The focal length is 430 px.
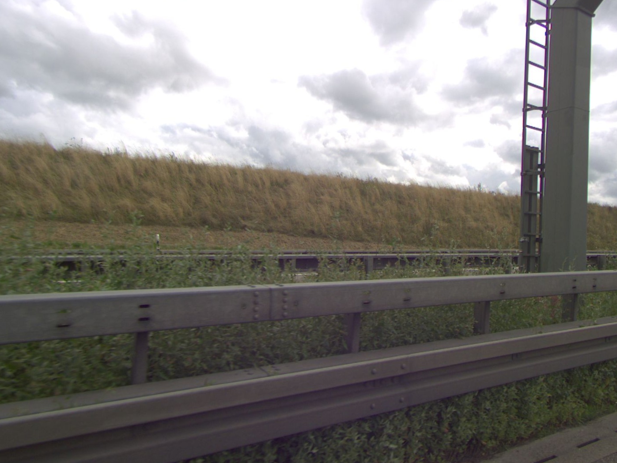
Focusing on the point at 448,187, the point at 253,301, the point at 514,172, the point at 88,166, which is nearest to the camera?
the point at 253,301

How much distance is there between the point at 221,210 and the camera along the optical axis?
2478 centimetres

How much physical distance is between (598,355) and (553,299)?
0.63 meters

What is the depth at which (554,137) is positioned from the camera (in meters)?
5.47

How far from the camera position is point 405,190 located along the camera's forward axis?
36.7 metres

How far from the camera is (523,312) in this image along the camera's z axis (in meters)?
3.99

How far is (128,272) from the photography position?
3036mm

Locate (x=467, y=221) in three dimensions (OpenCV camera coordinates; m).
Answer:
(13.03, -0.79, 35.39)

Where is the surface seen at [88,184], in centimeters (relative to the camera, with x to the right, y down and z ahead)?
(-1135, -231, 2254)

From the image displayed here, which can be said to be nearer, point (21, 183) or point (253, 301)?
point (253, 301)

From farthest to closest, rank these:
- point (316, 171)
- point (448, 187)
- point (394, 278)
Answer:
point (448, 187), point (316, 171), point (394, 278)

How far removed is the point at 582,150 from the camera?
18.1ft

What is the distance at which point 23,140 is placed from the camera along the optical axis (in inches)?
927

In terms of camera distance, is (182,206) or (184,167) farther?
(184,167)

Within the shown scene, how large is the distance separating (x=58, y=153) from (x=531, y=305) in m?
25.9

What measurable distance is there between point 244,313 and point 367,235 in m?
26.0

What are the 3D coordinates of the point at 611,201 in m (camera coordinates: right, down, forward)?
(40.10, -3.80, 57.25)

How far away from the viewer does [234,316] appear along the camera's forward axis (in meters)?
2.30

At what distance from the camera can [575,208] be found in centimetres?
544

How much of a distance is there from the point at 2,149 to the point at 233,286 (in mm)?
25244

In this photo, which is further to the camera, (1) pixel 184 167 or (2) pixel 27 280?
(1) pixel 184 167

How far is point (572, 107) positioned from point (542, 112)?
13.8 inches

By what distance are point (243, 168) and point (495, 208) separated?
24.3 meters
